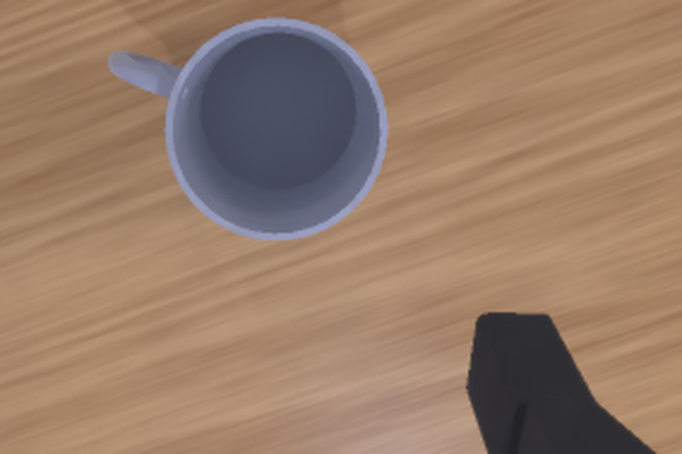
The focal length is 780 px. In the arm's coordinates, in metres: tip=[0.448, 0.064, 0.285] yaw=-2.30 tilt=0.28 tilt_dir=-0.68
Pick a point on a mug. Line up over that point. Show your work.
Mug: pixel (270, 126)
Spot straight below the gripper: (262, 125)
Error right in the picture: about 0.004 m
Error up in the picture: about 0.000 m
Picture right, in the arm's axes = (cos(yaw), sin(yaw)) = (cos(-2.30), sin(-2.30)) = (-0.666, -0.746)
Picture up, in the arm's axes = (-sin(yaw), cos(yaw)) = (0.746, -0.666)
Move = error right * picture right + error up * picture up = 0.004 * (-0.666, -0.746) + 0.000 * (0.746, -0.666) = (-0.003, -0.003) m
New position = tip + move = (0.448, 0.064) + (-0.003, -0.003) = (0.445, 0.061) m
Length of the move = sqrt((-0.003)^2 + (-0.003)^2) = 0.004 m
Lined up already (within 0.02 m)? 0.004 < 0.02, so yes
